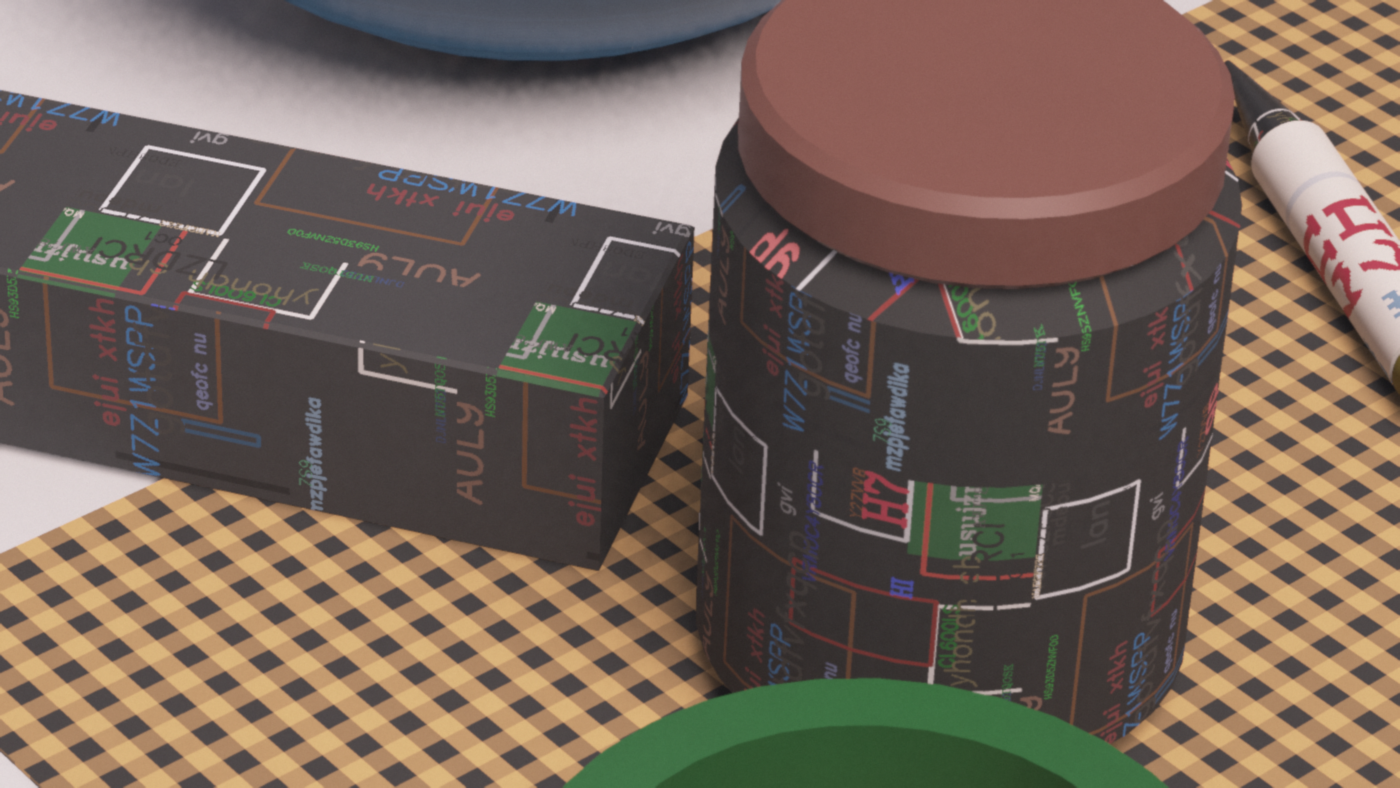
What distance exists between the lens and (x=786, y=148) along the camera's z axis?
1.998 feet

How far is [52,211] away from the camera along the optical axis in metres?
0.711

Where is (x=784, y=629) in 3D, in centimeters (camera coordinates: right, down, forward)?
(1.2, 3.4, 64.9)

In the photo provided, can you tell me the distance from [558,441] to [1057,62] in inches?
4.26

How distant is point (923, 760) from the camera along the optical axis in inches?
23.67

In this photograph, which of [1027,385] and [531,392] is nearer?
[1027,385]

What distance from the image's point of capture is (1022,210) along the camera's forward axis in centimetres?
59.8

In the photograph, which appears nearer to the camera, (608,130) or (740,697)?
(740,697)

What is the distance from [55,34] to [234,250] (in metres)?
0.133

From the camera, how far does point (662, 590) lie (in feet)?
2.283

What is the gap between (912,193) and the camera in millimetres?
599

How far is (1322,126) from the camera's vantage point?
2.659 feet

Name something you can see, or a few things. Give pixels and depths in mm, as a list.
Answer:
- jar (966, 349): 607 mm

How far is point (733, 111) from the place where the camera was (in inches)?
31.85

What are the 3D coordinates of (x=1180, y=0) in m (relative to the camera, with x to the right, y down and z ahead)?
(0.092, -0.075, 0.846)

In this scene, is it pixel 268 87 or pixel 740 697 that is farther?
pixel 268 87

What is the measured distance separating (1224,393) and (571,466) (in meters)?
0.122

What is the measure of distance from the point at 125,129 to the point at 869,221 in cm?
17.5
